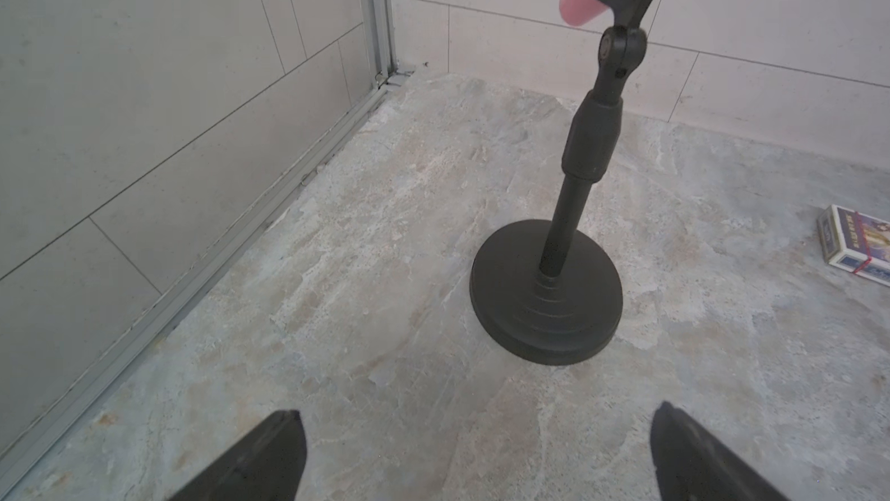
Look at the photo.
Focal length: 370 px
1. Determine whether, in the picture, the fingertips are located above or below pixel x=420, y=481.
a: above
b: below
a
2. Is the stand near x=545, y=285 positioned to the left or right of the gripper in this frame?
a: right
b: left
a
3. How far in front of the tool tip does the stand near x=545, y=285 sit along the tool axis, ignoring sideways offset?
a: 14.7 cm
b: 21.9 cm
a
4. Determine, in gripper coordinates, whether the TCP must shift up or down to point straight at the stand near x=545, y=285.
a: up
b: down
b
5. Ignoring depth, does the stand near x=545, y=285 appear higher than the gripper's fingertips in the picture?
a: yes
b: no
a
